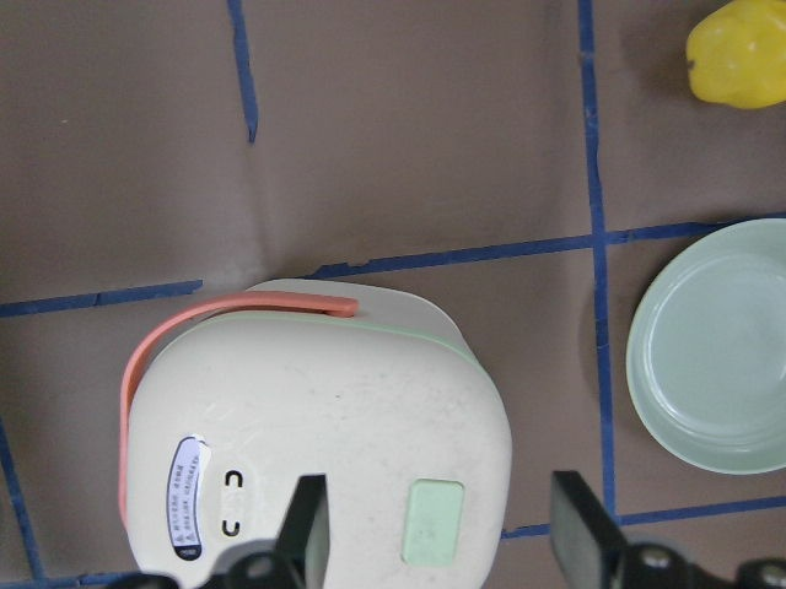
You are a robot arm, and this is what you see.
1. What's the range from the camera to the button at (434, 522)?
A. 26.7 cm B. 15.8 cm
A. 26.7 cm
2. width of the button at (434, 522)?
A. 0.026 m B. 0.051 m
A. 0.026 m
